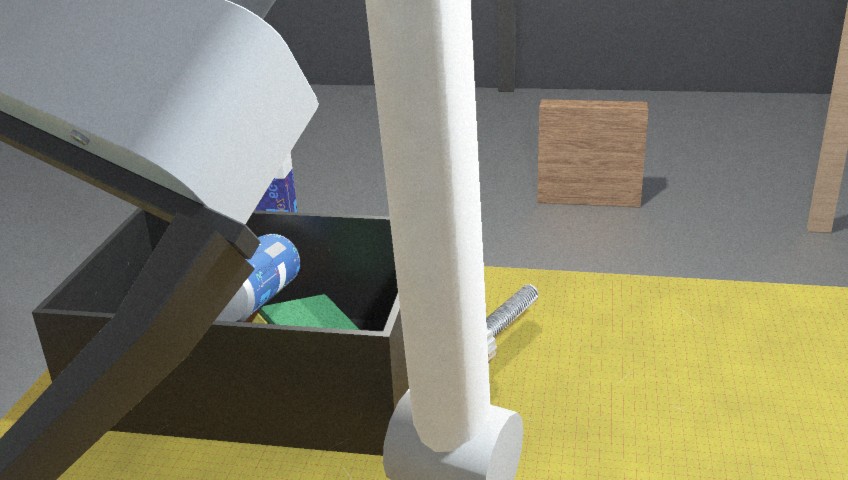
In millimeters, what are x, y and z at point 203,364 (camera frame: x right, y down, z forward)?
(-179, 101, 733)

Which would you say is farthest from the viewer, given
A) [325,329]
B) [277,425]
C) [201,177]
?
[277,425]

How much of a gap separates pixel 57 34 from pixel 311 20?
13.697ft

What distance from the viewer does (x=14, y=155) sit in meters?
3.747

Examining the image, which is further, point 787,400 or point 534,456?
point 787,400

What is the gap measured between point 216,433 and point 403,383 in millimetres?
166

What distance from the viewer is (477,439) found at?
57.4 cm

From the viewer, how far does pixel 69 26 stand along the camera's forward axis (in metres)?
0.230

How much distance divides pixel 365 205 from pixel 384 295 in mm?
2305

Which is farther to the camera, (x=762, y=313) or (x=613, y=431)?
(x=762, y=313)

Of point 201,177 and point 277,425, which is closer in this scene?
point 201,177

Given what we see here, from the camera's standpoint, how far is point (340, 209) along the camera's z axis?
10.421ft

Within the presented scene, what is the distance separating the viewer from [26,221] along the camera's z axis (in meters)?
3.190

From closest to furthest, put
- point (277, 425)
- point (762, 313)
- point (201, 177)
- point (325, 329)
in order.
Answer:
point (201, 177), point (325, 329), point (277, 425), point (762, 313)

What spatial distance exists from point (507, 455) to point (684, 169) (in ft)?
9.644

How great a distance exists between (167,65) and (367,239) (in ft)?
2.163

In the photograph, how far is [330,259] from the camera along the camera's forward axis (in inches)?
35.26

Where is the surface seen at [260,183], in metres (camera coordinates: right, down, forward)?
(-0.044, -0.015, 0.244)

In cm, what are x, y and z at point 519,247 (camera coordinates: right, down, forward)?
(30.5, 2.4, 288.2)

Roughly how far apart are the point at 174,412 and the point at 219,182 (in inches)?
22.96

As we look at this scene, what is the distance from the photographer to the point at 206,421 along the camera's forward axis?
0.763 m

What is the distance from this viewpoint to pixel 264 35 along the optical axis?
22.4cm

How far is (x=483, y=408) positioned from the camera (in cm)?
57.1
